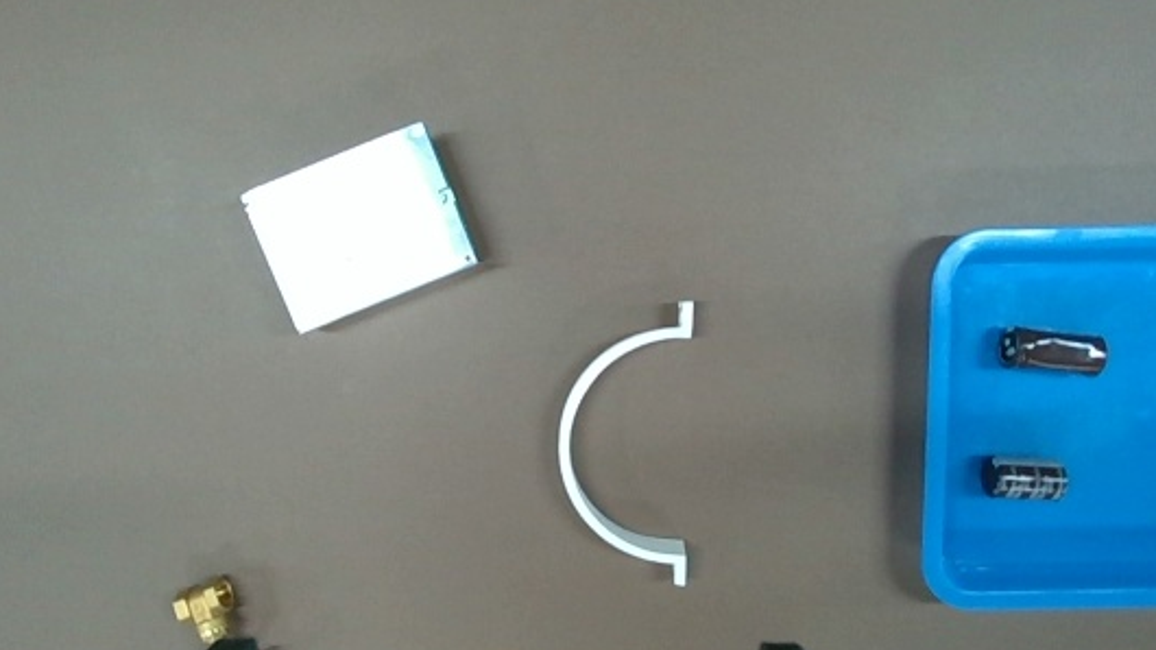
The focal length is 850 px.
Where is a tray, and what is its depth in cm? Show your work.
Location: (1133, 539)
Endpoints: (1087, 230), (1087, 607)
Apparent size = 607 - 230 = 377 px
Physical size ≈ 26.2 cm
Distance = focal length · physical size / apparent size = 850 · 26.2 / 377 = 59.1 cm
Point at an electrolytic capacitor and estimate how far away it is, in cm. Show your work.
Location: (1006, 478)
Endpoints: (981, 476), (1066, 481)
Apparent size = √((1066 - 981)² + (481 - 476)²) = 85 px
Physical size ≈ 5.5 cm
Distance = focal length · physical size / apparent size = 850 · 5.5 / 85 = 55.0 cm
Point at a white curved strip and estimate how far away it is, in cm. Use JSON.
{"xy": [657, 550], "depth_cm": 59.8}
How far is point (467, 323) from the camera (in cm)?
60.0
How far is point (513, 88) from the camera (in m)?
0.580
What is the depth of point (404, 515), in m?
0.618
